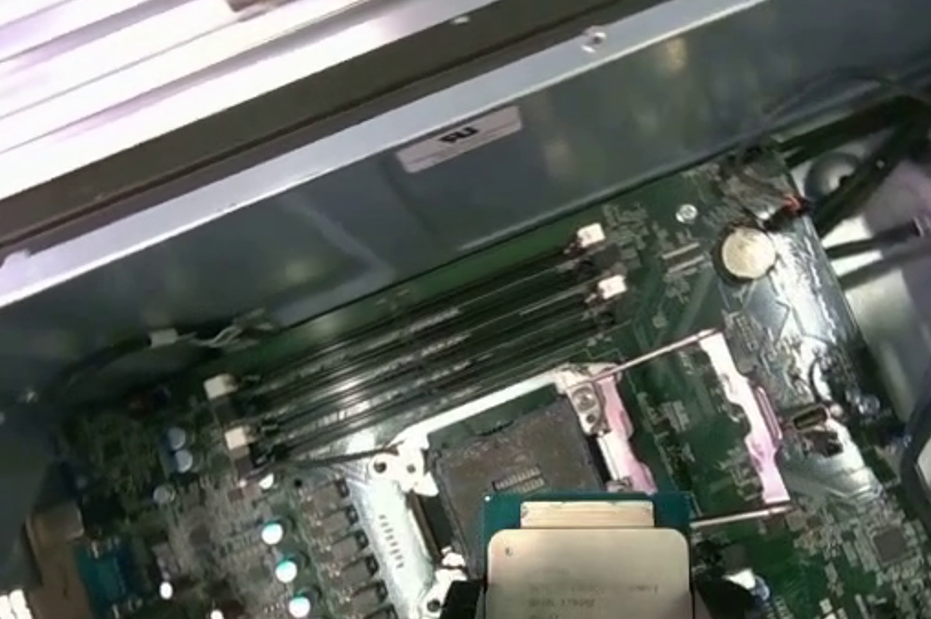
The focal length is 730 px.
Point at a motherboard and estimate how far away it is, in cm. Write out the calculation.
Pixel: (279, 499)
Edge pixels: (71, 482), (895, 420)
Size in the image = sqrt((895 - 71)**2 + (482 - 420)**2) = 826 px
Physical size ~ 31.3 cm
Depth = focal length * physical size / size in the image = 730 * 31.3 / 826 = 27.7 cm
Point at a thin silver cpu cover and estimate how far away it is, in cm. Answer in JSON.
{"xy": [589, 607], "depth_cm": 15.1}
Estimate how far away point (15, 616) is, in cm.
23.3
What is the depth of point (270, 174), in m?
0.134
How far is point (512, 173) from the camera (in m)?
0.215
